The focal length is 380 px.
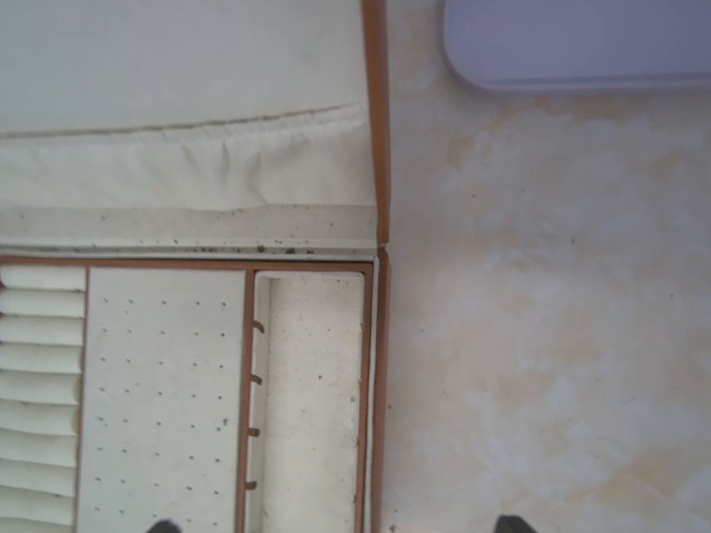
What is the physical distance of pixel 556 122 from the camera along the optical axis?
0.233 m

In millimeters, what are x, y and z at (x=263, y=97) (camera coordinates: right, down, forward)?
(-30, -50, 127)

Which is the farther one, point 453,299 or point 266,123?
point 453,299

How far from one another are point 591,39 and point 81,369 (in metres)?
0.326

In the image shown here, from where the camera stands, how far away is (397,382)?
0.737ft

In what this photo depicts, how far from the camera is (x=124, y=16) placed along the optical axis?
105mm

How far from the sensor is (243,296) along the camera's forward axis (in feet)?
0.592

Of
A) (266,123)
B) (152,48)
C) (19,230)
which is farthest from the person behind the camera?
(19,230)

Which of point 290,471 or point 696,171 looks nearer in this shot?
point 290,471

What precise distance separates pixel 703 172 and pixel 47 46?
0.300 metres

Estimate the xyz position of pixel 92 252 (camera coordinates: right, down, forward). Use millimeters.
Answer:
(-139, -6, 192)

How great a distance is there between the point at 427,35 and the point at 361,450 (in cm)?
22.7

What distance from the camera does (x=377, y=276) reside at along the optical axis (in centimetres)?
17.5

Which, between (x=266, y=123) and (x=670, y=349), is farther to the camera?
(x=670, y=349)

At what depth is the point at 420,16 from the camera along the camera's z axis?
0.250 m

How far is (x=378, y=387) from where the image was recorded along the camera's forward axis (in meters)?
0.185

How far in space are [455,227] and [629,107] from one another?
0.111 m

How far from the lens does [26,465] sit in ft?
0.597

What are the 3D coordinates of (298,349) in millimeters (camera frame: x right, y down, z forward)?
(-29, 39, 183)

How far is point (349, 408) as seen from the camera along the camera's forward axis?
0.179 m

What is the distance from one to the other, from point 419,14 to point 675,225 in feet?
0.608

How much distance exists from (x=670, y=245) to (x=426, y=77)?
16.3 cm

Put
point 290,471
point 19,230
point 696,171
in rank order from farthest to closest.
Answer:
point 696,171
point 19,230
point 290,471
